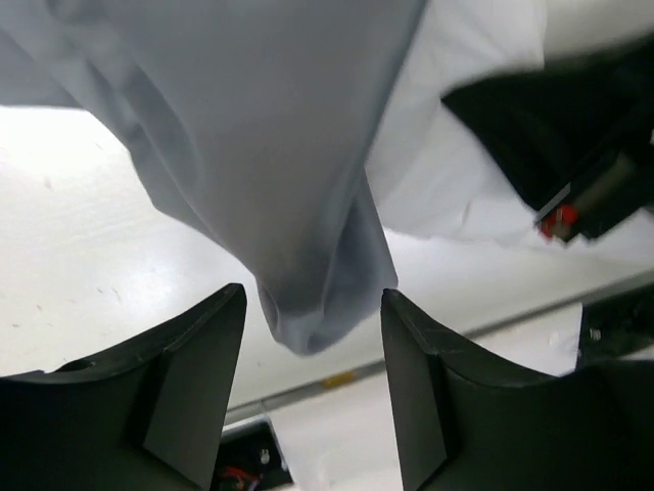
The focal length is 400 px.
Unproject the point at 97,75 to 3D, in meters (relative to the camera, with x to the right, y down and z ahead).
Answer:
(-0.155, -0.118, 0.268)

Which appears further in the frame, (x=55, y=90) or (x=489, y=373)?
(x=55, y=90)

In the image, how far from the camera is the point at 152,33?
9.71 inches

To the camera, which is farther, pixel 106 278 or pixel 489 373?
pixel 106 278

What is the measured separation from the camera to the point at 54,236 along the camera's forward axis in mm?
326

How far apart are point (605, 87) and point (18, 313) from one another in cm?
43.2

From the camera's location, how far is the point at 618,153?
0.141m

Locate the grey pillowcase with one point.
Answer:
[257, 134]

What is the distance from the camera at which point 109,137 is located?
309 mm

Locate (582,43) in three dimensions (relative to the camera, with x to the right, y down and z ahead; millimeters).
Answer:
(243, -196, 378)

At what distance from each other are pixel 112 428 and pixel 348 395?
17.01 inches

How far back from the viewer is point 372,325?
439 mm

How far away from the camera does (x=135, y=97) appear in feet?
0.867

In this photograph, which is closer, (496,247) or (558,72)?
(558,72)

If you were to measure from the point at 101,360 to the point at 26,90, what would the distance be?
0.295m

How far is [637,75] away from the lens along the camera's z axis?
0.137m

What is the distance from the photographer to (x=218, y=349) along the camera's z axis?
0.114 metres

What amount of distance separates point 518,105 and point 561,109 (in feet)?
0.064
